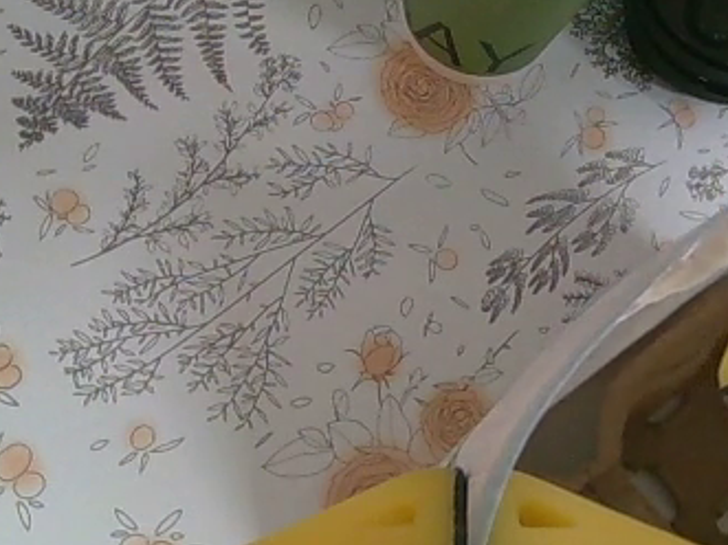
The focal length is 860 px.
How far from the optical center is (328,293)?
0.342 metres

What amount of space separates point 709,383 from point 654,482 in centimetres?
4.2

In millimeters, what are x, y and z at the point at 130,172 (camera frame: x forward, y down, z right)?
(345, -40, -91)

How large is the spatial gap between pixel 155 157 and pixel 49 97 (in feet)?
0.158

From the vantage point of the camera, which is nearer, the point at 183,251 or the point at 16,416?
the point at 16,416

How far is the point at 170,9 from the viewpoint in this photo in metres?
0.364

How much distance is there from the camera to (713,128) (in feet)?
1.249

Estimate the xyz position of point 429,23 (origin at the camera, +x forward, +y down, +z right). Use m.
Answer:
(0.333, -0.099, 0.026)

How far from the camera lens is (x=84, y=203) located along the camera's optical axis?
34.0 centimetres

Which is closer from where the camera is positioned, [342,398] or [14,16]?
[342,398]

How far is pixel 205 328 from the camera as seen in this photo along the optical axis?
334 millimetres

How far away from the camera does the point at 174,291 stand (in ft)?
1.102

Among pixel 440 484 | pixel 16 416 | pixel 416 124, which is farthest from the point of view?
pixel 416 124

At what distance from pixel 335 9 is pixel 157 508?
0.703 ft

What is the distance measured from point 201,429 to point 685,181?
0.754 ft

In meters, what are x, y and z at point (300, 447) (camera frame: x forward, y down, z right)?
(0.327, 0.064, -0.023)

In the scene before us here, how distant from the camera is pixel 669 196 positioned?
1.211 feet

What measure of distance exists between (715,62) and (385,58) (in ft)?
0.466

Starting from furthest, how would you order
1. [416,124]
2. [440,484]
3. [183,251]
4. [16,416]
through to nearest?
[416,124]
[183,251]
[16,416]
[440,484]

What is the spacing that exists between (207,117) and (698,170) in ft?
0.711

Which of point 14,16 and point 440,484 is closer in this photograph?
point 440,484

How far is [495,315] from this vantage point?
0.347m

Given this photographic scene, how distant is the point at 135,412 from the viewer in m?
0.324
